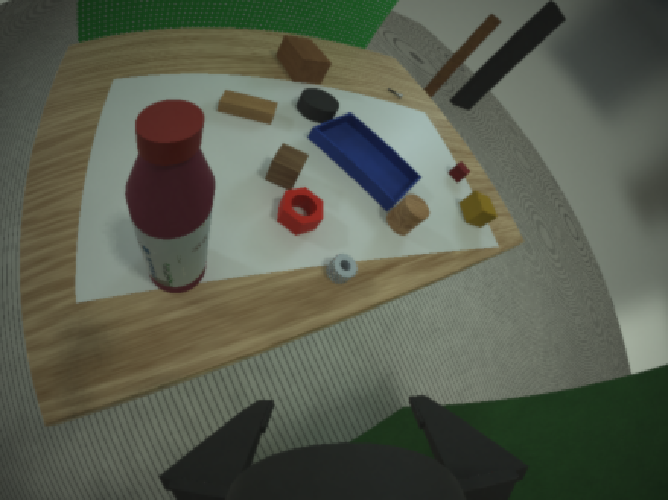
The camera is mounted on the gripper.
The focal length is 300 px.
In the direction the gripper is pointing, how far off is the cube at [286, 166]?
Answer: 5.8 inches.
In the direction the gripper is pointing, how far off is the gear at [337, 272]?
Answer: 5.1 inches.
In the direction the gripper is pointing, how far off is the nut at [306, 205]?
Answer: 6.4 inches.
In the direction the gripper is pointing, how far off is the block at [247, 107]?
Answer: 7.5 inches.
